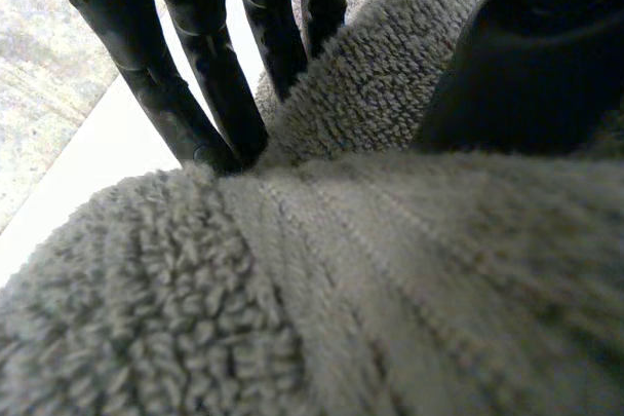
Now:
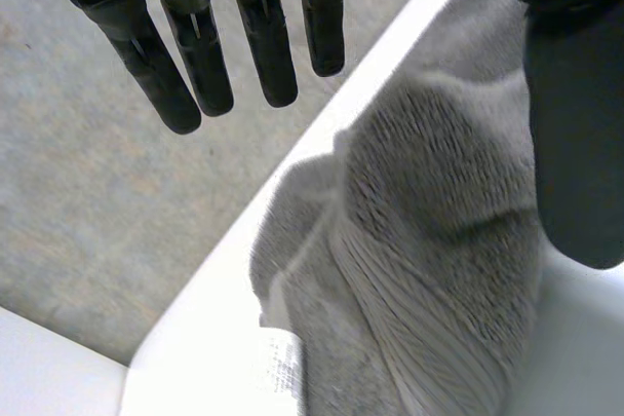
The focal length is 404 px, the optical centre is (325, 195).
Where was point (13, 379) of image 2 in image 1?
out of view
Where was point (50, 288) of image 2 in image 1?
out of view
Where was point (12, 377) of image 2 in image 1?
out of view
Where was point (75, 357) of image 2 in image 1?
out of view
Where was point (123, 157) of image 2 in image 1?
out of view
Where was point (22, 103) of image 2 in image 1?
out of view
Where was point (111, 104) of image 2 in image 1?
out of view
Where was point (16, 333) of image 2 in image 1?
out of view
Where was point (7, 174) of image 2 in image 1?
out of view
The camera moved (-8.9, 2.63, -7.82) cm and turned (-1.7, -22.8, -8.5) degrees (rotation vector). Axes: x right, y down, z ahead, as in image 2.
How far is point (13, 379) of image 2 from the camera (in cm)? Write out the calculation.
In image 1: out of view, so can't triangulate
Depth by eye ≈ 47.4 cm
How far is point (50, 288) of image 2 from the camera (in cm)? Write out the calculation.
In image 1: out of view, so can't triangulate
Depth by eye ≈ 60.2 cm
